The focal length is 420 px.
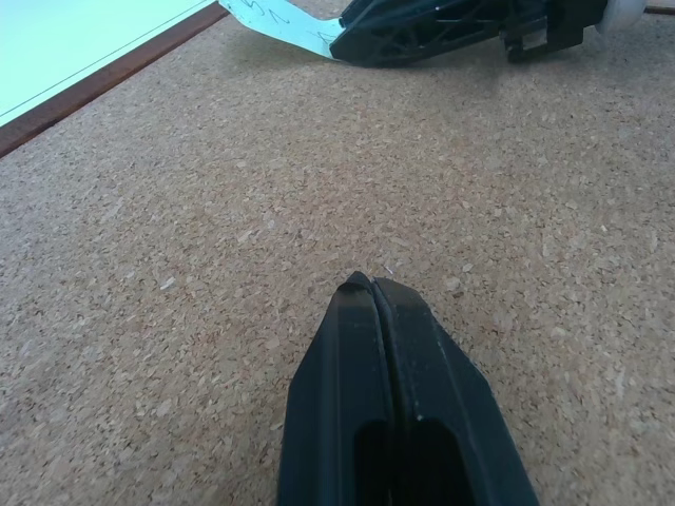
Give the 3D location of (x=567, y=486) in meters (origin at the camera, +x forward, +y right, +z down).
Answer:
(0.078, 0.044, 0.044)

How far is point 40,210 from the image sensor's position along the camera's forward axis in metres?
0.14

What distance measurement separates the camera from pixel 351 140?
153 mm

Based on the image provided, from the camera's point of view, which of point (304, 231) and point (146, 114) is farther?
point (146, 114)

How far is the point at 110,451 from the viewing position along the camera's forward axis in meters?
0.09

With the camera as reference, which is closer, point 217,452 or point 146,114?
point 217,452

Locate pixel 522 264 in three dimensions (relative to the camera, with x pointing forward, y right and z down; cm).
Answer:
(11.1, 4.9, 0.2)

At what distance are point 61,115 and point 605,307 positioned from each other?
0.22m

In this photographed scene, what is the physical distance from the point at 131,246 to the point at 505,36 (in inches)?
6.44

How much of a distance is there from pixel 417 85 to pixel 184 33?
150 millimetres

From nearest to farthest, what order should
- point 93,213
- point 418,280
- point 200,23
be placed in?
1. point 418,280
2. point 93,213
3. point 200,23

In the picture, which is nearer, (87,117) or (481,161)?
(481,161)

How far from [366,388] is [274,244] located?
69mm

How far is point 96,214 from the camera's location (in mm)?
138

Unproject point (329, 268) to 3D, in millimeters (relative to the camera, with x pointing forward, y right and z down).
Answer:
(115, -2, 4)

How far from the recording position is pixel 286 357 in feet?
0.32

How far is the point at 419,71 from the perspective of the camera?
0.598 ft

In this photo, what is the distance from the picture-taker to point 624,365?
0.09 m

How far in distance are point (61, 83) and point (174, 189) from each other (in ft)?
0.41

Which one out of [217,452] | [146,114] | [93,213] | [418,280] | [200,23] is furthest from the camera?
[200,23]

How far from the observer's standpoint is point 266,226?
12.8cm

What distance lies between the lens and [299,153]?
151 millimetres

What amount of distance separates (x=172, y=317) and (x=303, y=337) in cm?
3.6
